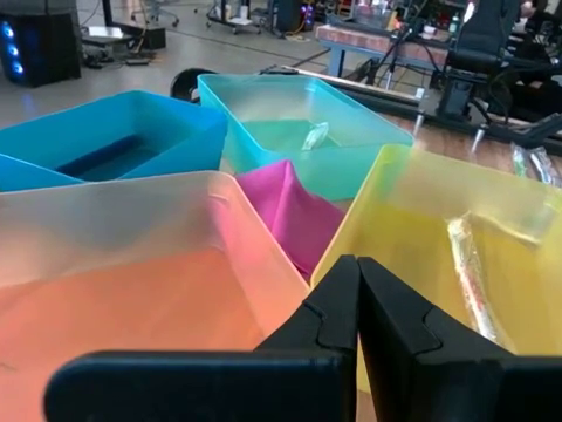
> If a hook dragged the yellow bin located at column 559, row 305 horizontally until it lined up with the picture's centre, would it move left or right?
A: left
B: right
A
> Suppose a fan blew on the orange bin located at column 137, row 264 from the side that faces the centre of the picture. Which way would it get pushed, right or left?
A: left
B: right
A
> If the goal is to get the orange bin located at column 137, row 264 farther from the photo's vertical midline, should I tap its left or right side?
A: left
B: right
B
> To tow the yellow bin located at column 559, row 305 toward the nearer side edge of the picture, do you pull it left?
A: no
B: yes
A
